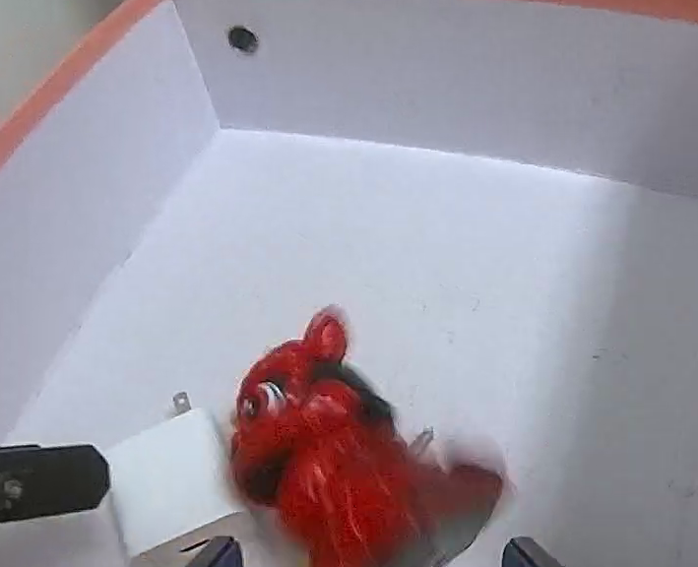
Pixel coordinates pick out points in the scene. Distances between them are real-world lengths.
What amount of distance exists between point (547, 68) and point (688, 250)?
10.8cm

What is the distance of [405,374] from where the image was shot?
1.023ft

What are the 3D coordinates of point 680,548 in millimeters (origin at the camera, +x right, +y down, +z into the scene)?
(124, 96, 239)

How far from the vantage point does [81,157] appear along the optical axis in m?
0.35

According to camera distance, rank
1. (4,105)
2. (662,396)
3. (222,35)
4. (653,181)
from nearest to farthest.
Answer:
1. (662,396)
2. (653,181)
3. (222,35)
4. (4,105)

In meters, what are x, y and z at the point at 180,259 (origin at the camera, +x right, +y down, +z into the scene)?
(-0.089, -0.014, 0.383)

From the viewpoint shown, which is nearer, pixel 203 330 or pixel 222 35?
pixel 203 330

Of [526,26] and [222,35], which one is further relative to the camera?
[222,35]

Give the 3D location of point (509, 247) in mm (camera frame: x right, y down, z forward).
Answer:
(76, -18, 345)

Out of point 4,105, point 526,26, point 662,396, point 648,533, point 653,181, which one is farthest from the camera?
point 4,105

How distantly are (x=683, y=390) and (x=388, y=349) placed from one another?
0.425 ft

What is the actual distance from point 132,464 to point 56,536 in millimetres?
59

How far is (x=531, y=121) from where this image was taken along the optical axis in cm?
35.1

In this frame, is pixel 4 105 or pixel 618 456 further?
pixel 4 105

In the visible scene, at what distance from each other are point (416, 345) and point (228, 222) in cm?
13.3

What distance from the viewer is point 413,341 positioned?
1.056ft

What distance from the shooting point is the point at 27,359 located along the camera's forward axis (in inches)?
13.38

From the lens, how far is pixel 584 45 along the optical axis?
30.3cm

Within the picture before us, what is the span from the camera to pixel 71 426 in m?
0.33

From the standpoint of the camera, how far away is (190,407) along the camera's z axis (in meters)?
0.31

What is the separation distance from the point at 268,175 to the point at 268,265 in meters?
0.07

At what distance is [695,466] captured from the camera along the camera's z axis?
258 millimetres

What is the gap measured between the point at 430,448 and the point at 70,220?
21.1cm
